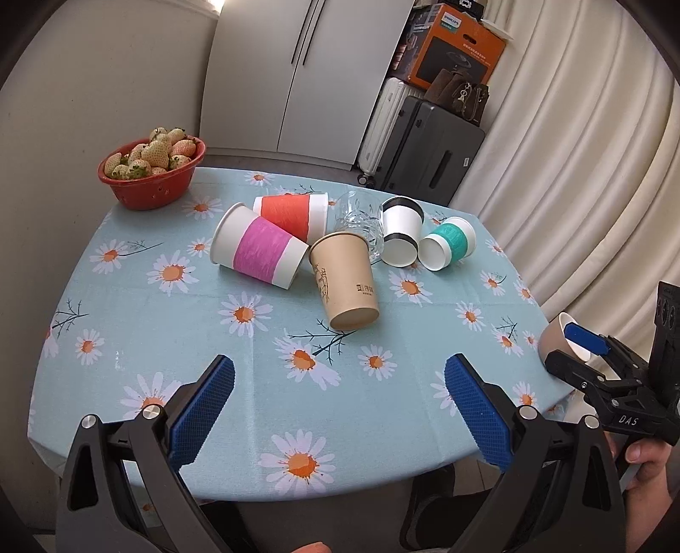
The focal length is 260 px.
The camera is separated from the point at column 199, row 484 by 0.137 m.
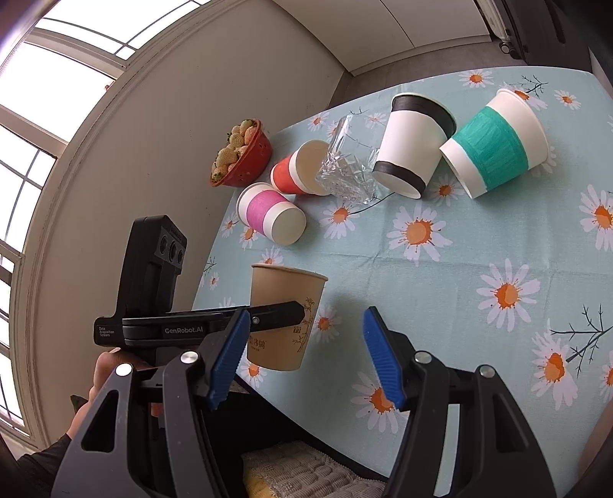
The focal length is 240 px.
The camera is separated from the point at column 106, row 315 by 0.550 m.
